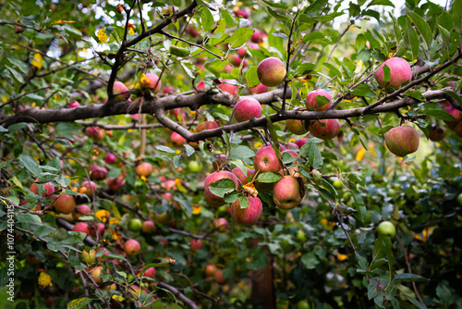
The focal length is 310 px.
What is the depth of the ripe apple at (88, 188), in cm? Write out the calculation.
Edges: (80, 184), (96, 191)
Real span ~ 9.0 cm
Span in the image = sqrt((96 - 80)**2 + (191 - 184)**2) = 17 px
Depth = focal length * real span / span in the image = 310 * 9.0 / 17 = 164.1 cm
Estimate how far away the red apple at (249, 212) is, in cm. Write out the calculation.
Edges: (230, 210), (262, 210)
Real span ~ 9.6 cm
Span in the image = 262 - 230 = 32 px
Depth = focal length * real span / span in the image = 310 * 9.6 / 32 = 93.0 cm
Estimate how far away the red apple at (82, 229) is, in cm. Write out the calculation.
Edges: (73, 226), (89, 232)
Real span ~ 8.2 cm
Span in the image = sqrt((89 - 73)**2 + (232 - 226)**2) = 17 px
Depth = focal length * real span / span in the image = 310 * 8.2 / 17 = 149.5 cm
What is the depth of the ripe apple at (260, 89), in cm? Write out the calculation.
Edges: (249, 92), (268, 87)
Real span ~ 9.6 cm
Span in the image = sqrt((268 - 249)**2 + (92 - 87)**2) = 20 px
Depth = focal length * real span / span in the image = 310 * 9.6 / 20 = 148.8 cm
